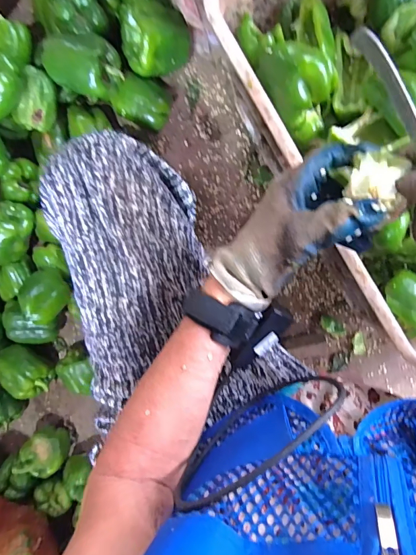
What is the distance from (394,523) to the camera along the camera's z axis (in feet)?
0.613

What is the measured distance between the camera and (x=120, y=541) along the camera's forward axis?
0.795ft

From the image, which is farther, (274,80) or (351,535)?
(274,80)

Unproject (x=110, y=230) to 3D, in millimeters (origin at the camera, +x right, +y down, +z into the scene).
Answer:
(-91, -43, 384)

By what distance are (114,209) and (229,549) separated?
0.296m

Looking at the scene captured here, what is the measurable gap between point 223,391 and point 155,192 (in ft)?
0.708

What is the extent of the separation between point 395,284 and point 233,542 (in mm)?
364

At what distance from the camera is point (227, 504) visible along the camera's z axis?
0.235 metres

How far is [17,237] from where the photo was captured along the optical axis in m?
0.724

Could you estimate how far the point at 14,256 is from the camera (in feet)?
2.497

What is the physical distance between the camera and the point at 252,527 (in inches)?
8.74

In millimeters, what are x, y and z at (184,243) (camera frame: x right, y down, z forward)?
(-23, -36, 437)

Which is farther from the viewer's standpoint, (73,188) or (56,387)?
(56,387)

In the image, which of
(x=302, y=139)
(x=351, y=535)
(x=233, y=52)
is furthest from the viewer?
(x=302, y=139)

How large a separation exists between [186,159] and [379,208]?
1.796 feet

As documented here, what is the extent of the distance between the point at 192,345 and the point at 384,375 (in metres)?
0.539

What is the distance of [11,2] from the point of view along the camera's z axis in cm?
82.7

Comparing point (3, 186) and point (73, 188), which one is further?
point (3, 186)

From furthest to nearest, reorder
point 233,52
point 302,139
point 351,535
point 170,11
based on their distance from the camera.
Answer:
1. point 170,11
2. point 302,139
3. point 233,52
4. point 351,535

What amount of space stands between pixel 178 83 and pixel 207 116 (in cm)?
8.1

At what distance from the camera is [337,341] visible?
0.727 meters

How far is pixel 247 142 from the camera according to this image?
0.745 metres

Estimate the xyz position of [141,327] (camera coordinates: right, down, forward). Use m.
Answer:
(-0.062, 0.050, 0.382)
